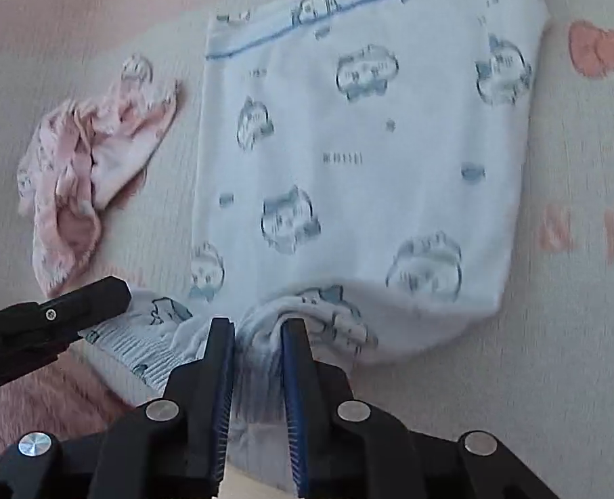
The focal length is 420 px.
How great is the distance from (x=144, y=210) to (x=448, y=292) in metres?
0.264

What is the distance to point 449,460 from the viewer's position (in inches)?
2.74

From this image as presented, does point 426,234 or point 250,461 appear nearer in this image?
point 426,234

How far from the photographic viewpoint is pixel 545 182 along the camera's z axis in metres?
0.171

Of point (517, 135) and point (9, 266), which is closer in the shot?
point (517, 135)

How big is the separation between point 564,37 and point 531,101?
0.045m

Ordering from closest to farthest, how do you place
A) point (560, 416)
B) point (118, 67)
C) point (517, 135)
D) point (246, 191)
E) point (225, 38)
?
point (560, 416) → point (517, 135) → point (246, 191) → point (225, 38) → point (118, 67)

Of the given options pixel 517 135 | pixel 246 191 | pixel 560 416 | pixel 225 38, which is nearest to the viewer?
pixel 560 416

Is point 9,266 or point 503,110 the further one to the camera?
point 9,266

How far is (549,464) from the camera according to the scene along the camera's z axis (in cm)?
14.6

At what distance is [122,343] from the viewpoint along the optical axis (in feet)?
0.525

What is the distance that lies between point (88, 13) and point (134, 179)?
34.5 cm

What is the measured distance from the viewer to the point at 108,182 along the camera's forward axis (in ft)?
1.160

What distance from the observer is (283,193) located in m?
0.250

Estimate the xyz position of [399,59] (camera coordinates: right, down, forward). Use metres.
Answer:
(0.056, -0.108, 0.221)

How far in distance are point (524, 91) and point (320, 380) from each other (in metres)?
0.164

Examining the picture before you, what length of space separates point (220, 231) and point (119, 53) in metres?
0.328

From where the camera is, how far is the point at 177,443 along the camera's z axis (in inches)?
2.84

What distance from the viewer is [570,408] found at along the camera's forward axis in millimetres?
147

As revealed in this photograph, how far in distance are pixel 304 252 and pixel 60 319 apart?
0.132 meters

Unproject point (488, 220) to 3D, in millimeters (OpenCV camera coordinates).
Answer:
(82, -12, 175)

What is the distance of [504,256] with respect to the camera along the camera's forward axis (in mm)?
169

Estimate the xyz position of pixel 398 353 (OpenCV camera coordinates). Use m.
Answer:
(0.043, 0.048, 0.188)
